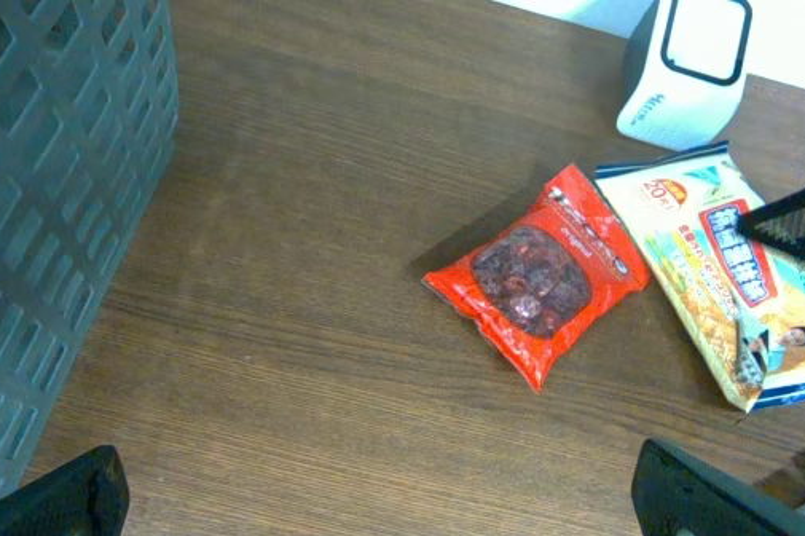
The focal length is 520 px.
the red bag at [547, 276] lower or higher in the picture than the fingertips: higher
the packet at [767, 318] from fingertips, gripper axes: right by 29.4 cm / down by 12.1 cm / forward by 27.3 cm
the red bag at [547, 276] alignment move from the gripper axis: right by 12.1 cm / down by 8.9 cm
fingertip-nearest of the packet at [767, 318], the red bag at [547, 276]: red bag
